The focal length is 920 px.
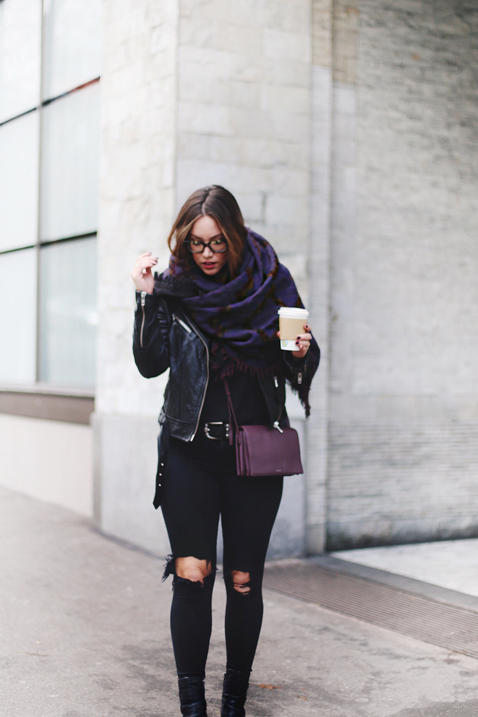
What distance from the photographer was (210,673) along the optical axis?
4.13 metres

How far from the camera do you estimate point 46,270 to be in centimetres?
887

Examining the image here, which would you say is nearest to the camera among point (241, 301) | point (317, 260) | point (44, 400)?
point (241, 301)

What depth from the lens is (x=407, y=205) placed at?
7.10 m

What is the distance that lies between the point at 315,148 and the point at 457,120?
4.66ft

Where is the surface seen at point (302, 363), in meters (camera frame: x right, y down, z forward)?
(0.23, 0.02, 3.25)

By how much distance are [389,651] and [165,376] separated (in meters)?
2.57

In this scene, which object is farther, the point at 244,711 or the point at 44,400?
the point at 44,400

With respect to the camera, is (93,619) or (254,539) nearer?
(254,539)

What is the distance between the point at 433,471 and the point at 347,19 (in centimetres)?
348

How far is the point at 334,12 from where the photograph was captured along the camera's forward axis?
675 centimetres

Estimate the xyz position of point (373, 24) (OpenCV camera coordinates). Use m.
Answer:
(1.01, -2.52, 6.95)

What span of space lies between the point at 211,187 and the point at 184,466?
99 cm

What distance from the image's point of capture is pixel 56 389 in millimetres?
8304

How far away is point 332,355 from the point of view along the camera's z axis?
677cm

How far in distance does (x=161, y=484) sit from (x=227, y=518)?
0.26 metres

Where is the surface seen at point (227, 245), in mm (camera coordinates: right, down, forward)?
(-41, -396, 3198)

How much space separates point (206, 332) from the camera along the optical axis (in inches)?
126

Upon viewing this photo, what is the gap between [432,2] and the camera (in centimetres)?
721

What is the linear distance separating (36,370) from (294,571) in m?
3.98

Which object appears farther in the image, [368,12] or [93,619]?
[368,12]

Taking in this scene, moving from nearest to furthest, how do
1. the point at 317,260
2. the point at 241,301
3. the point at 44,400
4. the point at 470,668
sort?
the point at 241,301
the point at 470,668
the point at 317,260
the point at 44,400

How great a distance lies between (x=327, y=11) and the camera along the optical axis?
6647mm
